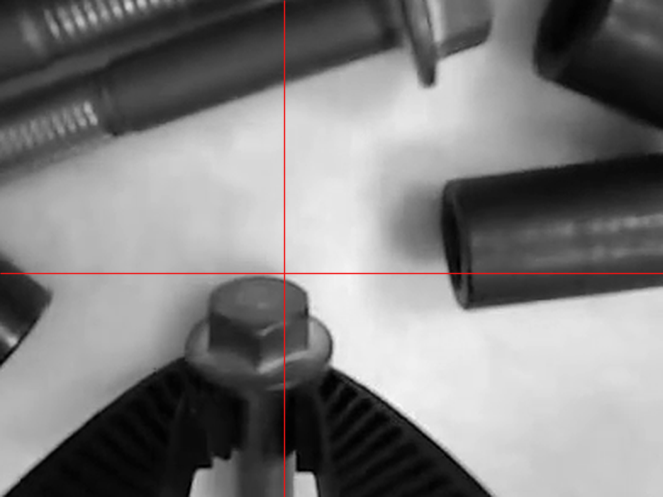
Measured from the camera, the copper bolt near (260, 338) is 10.4 centimeters away.
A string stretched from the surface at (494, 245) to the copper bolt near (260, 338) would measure 3.4 centimeters.
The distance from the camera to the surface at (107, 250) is 11.4 centimeters.
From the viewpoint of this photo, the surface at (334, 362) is 12.3 centimeters away.
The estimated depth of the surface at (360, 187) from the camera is 11.3 centimeters.
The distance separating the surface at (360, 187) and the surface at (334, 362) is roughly 2.9 centimeters.
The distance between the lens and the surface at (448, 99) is 10.9 centimeters.
